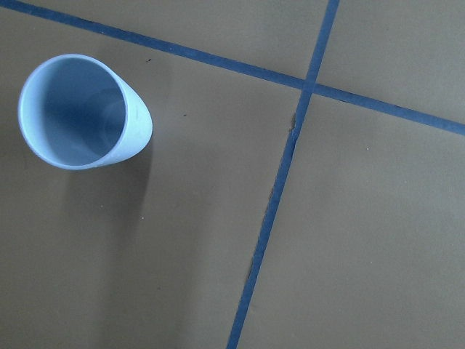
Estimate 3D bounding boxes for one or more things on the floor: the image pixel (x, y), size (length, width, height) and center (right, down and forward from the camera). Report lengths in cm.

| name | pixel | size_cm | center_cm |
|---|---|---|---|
| light blue cup | [75, 113] | [7.7, 7.7, 10.5] | [-10.8, -4.5, 28.3] |

